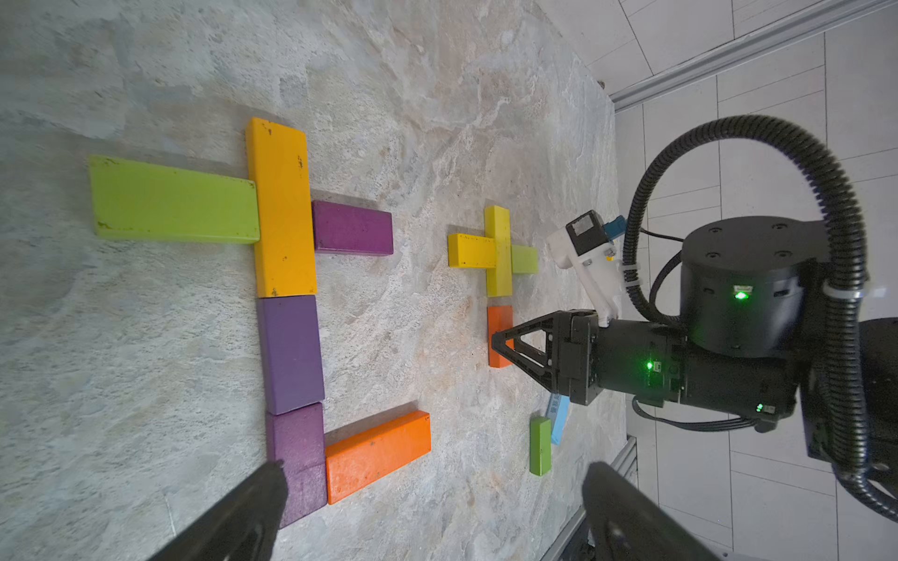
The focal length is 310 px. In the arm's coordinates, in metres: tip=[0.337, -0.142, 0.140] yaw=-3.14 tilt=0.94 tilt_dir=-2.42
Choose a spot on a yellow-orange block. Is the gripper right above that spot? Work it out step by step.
Yellow-orange block: at (276, 143)
Where the gripper would land: (289, 407)
Offset right in the image: about -0.016 m
Offset up in the image: about 0.135 m
Image right, in the arm's axes = (cos(yaw), sin(yaw)) = (cos(-3.14), sin(-3.14)) = (-1.000, -0.002)
Image up, in the arm's axes = (-sin(yaw), cos(yaw)) = (0.002, -1.000)
Move = offset right * image right + offset up * image up = -0.016 * (-1.000, -0.002) + 0.135 * (0.002, -1.000) = (0.016, -0.135) m
Target = tip + move = (0.337, -0.142) + (0.016, -0.135) = (0.353, -0.277) m
Length of the move = sqrt(0.016^2 + (-0.135)^2) = 0.136 m
Lined up (within 0.02 m)? 0.136 >= 0.02, so no
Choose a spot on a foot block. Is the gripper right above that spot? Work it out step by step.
Foot block: at (288, 316)
Where the gripper would land: (289, 407)
Offset right in the image: about -0.004 m
Offset up in the image: about 0.047 m
Image right, in the arm's axes = (cos(yaw), sin(yaw)) = (cos(-3.14), sin(-3.14)) = (-1.000, -0.002)
Image up, in the arm's axes = (-sin(yaw), cos(yaw)) = (0.002, -1.000)
Move = offset right * image right + offset up * image up = -0.004 * (-1.000, -0.002) + 0.047 * (0.002, -1.000) = (0.004, -0.047) m
Target = tip + move = (0.337, -0.142) + (0.004, -0.047) = (0.341, -0.189) m
Length of the move = sqrt(0.004^2 + (-0.047)^2) = 0.047 m
Lined up (within 0.02 m)? 0.047 >= 0.02, so no
